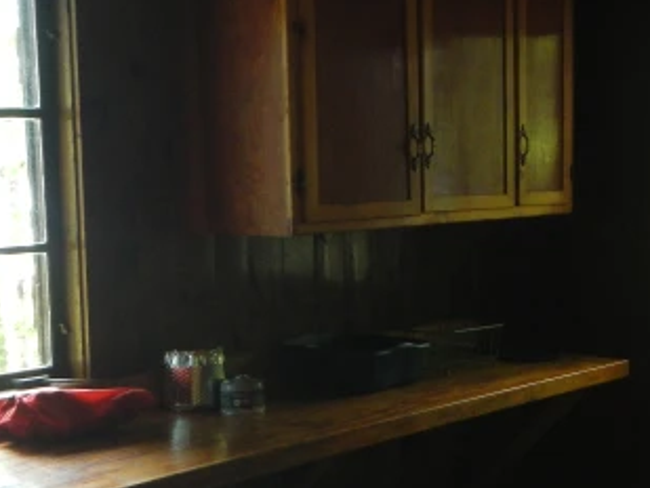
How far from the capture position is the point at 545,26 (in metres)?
3.92

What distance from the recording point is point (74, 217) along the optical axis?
10.2 ft

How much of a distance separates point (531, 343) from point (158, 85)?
1.68 meters

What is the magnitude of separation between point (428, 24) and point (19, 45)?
41.7 inches

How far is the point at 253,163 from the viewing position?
126 inches

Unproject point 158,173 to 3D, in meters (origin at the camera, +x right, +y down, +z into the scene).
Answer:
(-0.41, -0.17, 3.27)

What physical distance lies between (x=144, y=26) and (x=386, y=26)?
0.61 meters

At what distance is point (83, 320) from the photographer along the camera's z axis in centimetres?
314

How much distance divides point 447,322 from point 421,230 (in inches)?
11.9

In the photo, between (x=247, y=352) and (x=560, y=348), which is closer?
(x=247, y=352)

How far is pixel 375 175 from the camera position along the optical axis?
3.37m

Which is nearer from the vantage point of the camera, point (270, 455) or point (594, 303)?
point (270, 455)

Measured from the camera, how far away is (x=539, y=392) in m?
3.46

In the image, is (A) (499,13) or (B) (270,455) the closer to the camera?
(B) (270,455)

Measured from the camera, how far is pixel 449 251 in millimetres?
4148

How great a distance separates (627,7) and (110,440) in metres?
2.18

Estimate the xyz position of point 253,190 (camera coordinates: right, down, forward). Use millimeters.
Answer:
(-172, -129, 3216)

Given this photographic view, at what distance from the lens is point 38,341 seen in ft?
10.3

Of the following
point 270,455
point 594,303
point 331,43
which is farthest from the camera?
point 594,303

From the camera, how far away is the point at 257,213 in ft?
10.5

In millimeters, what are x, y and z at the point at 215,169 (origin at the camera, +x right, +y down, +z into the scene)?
(-271, -184, 3304)

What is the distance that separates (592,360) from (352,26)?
1.23 metres

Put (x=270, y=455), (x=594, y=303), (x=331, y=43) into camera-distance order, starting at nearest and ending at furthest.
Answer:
(x=270, y=455) → (x=331, y=43) → (x=594, y=303)
